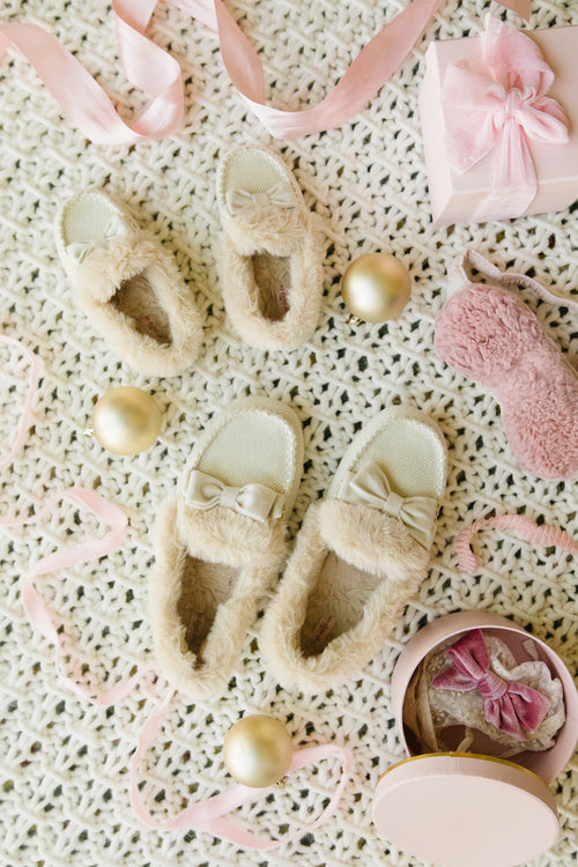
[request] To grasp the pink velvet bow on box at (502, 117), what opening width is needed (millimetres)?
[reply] Roughly 98 mm
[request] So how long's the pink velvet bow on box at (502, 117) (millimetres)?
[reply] Roughly 158 mm
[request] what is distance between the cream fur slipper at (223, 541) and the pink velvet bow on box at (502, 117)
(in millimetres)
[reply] Roughly 414 mm
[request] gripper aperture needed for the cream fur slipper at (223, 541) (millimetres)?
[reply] Roughly 109 mm
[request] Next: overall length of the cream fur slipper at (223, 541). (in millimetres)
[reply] Roughly 251 mm
